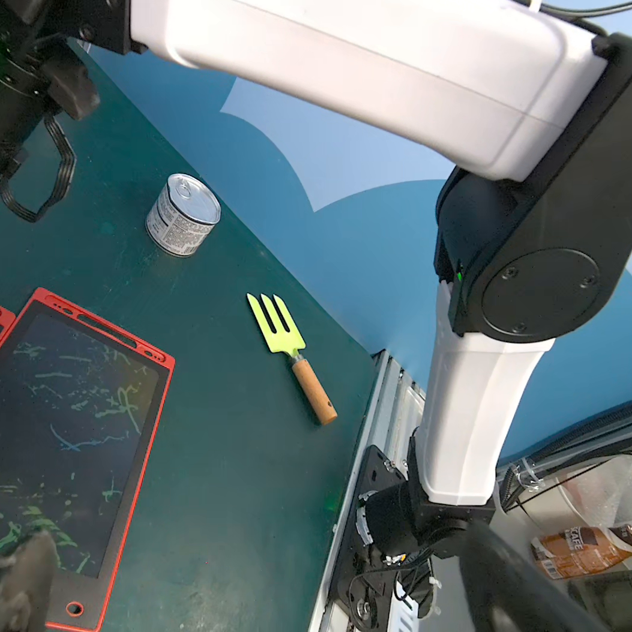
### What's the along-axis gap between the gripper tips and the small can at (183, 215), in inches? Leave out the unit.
15

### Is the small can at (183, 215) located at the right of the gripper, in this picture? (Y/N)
N

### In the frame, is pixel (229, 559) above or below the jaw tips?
below

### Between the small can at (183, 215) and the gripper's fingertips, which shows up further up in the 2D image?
the small can at (183, 215)

